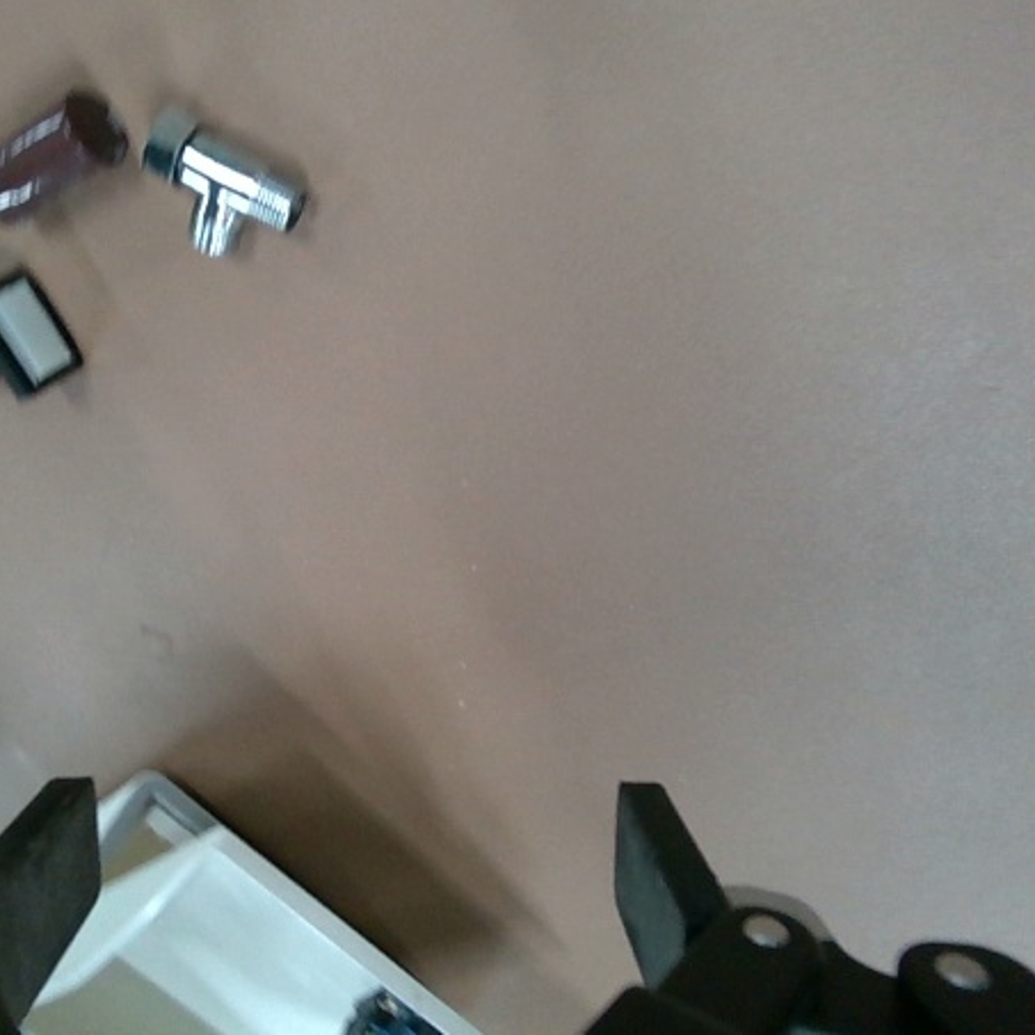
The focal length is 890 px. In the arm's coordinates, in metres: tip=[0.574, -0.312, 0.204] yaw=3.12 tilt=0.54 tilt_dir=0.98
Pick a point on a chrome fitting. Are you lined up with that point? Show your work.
Chrome fitting: at (227, 174)
Going straight down, the gripper lands at: (554, 387)
Offset right in the picture ≈ -0.119 m
Offset up in the picture ≈ 0.076 m
Picture right, in the arm's axes = (cos(yaw), sin(yaw)) = (cos(3.12), sin(3.12)) = (-1.000, 0.022)
Picture up, in the arm's axes = (-sin(yaw), cos(yaw)) = (-0.022, -1.000)
Move = offset right · picture right + offset up · picture up = -0.119 · (-1.000, 0.022) + 0.076 · (-0.022, -1.000) = (0.117, -0.079) m
Goal = tip + move = (0.574, -0.312) + (0.117, -0.079) = (0.691, -0.391) m
Length of the move = √(0.117² + (-0.079)²) = 0.141 m
Lined up (within 0.02 m)? 0.141 ≥ 0.02, so no
